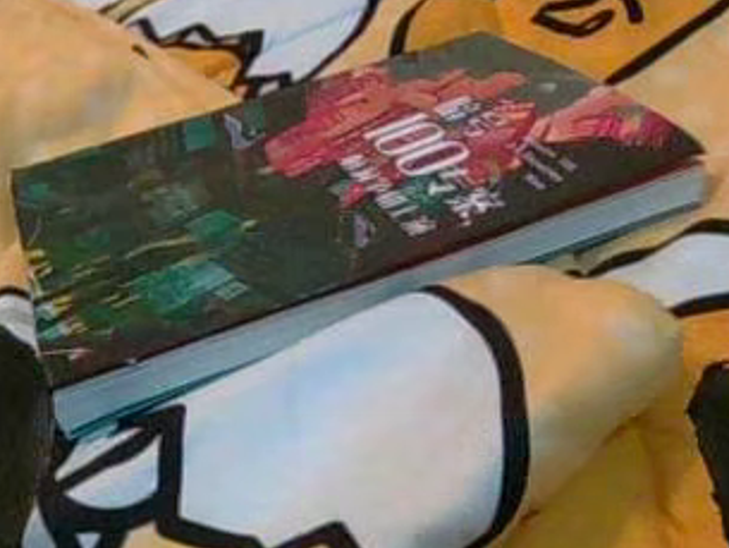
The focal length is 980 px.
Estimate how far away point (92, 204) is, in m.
0.34
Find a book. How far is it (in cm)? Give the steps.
Pixel: (335, 197)
Endpoints: (37, 305), (636, 105)
Apparent size = √((636 - 37)² + (305 - 105)²) = 632 px
Real size ≈ 19.6 cm
Distance from the camera = focal length · real size / apparent size = 980 · 19.6 / 632 = 30.4 cm
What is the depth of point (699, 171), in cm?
28.5
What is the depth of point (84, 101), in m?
0.39
